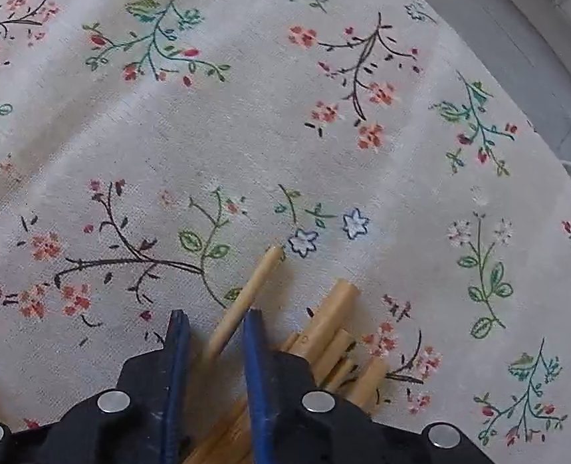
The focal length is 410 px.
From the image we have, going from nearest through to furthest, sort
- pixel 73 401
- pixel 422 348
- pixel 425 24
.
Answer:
pixel 73 401, pixel 422 348, pixel 425 24

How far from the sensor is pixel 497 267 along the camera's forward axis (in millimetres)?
141

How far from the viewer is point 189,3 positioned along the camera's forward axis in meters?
0.14

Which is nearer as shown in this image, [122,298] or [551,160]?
[122,298]

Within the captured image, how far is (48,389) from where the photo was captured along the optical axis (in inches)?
4.36

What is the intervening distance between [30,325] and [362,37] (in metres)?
0.16

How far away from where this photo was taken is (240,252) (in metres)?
0.13

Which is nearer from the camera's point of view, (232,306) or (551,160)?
(232,306)

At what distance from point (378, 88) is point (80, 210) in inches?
4.48

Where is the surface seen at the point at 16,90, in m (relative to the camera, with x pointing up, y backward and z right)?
(0.054, -0.123, -0.099)

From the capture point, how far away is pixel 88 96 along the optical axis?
0.13 m

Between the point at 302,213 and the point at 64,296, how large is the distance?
82mm

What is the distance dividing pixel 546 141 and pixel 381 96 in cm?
47.8

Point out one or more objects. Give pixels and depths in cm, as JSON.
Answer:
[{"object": "floral tablecloth", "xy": [153, 90], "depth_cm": 13.1}]

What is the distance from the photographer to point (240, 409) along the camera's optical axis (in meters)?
0.12

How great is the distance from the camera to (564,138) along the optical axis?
0.49 metres

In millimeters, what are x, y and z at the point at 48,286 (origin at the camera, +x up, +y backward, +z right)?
(-18, -116, -76)

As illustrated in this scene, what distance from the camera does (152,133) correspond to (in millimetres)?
129
